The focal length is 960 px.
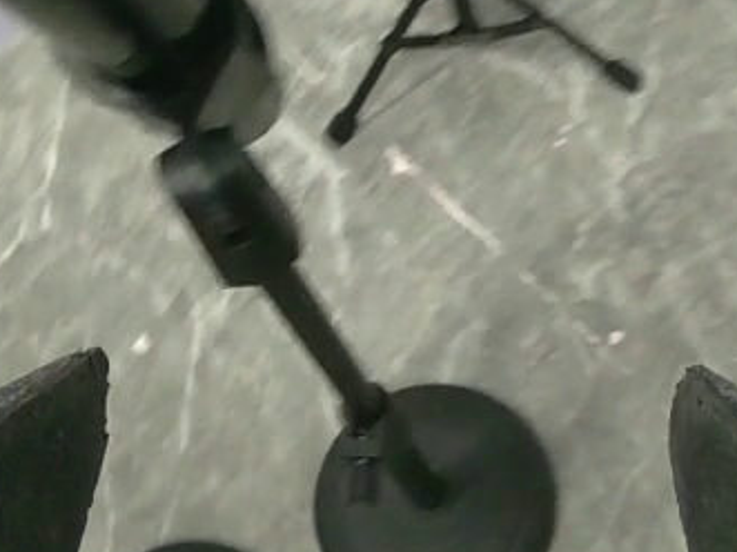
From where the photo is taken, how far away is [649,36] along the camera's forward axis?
552mm

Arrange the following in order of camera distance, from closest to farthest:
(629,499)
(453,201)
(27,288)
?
(629,499) < (453,201) < (27,288)

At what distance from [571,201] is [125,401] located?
0.27 m

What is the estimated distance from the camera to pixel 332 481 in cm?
46.5

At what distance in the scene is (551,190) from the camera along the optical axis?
52.3 centimetres

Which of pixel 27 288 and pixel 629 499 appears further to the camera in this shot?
pixel 27 288

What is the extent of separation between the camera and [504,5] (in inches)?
23.18

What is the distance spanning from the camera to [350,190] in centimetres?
55.7

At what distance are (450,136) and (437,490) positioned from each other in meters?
0.22

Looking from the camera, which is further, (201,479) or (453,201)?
(453,201)

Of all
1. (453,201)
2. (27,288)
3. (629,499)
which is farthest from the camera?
(27,288)

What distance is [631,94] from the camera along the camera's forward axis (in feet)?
1.76

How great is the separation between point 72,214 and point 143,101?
1.390ft

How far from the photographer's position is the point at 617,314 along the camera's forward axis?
0.48m

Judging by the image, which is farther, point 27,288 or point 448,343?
point 27,288

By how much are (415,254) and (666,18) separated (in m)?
0.21

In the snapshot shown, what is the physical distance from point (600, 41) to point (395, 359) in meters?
0.23

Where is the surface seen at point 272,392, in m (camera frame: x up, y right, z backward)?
(-0.061, -0.049, -0.513)

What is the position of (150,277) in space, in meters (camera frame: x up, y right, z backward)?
(0.000, -0.125, -0.565)

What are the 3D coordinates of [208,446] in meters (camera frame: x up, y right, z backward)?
(-0.089, -0.082, -0.508)

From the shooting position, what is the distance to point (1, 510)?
11.4cm

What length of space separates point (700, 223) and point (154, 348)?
0.30 metres

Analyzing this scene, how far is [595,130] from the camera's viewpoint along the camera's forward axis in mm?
534
